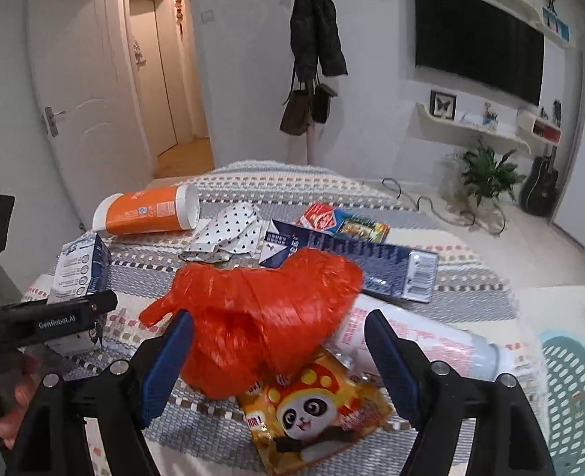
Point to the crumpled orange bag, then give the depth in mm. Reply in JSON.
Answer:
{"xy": [270, 312], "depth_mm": 120}

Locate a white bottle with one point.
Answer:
(424, 347)

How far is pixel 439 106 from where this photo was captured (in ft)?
4.532

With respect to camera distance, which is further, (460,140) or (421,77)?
(460,140)

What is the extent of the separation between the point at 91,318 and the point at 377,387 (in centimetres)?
20.2

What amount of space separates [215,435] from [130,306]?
150 millimetres

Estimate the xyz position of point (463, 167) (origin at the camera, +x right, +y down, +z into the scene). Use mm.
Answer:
(1277, -532, 1625)

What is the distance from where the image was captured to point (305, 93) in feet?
4.014

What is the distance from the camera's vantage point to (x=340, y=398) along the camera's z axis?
0.429ft

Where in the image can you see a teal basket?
(574, 407)

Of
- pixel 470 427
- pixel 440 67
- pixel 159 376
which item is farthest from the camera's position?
pixel 440 67

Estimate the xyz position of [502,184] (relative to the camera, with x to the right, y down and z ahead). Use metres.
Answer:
(1.361, -0.361, 1.284)

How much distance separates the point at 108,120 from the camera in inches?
60.08

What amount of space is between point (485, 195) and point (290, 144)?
4.575ft

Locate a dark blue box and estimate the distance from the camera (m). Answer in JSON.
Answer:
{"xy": [368, 261], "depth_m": 0.185}

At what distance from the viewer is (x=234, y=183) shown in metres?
0.380

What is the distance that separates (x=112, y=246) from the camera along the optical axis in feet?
0.930

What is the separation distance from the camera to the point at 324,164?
178.3 centimetres

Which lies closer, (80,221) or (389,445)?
(389,445)

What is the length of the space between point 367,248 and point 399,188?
1.797 meters

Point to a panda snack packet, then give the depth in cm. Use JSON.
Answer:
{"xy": [312, 415], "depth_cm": 13.0}

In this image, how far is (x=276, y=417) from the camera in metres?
0.135
